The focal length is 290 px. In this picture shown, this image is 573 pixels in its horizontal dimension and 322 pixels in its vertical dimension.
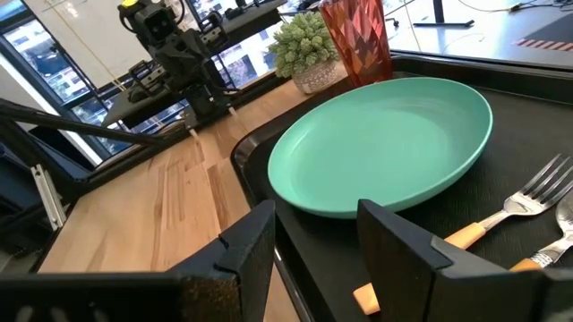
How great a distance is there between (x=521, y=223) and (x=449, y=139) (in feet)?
0.40

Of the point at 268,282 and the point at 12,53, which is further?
the point at 12,53

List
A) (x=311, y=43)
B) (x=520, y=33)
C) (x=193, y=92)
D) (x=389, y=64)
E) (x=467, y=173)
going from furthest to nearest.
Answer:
(x=520, y=33) > (x=193, y=92) > (x=311, y=43) > (x=389, y=64) > (x=467, y=173)

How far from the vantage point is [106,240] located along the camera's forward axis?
0.47m

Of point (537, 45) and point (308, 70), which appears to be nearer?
point (308, 70)

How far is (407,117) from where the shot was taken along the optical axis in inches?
15.29

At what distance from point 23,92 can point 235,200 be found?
12.650ft

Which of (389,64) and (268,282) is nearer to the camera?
(268,282)

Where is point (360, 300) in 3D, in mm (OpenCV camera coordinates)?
(50, 102, 212)

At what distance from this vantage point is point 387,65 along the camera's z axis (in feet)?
1.51

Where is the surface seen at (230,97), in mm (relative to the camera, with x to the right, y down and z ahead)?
(-162, -168, 759)

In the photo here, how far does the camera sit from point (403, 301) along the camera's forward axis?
0.07 metres

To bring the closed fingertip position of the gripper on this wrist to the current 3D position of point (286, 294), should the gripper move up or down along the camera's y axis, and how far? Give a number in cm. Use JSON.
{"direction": "down", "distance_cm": 10.0}

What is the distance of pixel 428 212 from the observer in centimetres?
26.4

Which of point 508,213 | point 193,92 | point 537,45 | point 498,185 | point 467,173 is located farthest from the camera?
point 537,45

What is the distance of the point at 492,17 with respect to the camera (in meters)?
2.65

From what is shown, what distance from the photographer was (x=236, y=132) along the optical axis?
0.61 m

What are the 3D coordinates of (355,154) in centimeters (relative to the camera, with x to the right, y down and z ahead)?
(8.1, -0.9, 37.2)

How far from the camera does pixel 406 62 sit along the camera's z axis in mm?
503

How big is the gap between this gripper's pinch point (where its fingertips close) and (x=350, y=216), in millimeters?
157

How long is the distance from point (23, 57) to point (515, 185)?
4.27 meters

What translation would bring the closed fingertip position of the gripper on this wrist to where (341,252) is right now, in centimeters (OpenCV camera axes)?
(3.5, 6.6, 15.9)

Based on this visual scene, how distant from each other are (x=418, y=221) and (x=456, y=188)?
0.168 ft

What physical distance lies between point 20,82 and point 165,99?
315.2 cm

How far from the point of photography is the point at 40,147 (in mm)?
638

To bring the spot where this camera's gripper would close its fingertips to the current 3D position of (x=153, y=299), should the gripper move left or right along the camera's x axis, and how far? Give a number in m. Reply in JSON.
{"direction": "left", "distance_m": 0.028}

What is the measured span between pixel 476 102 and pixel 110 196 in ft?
2.23
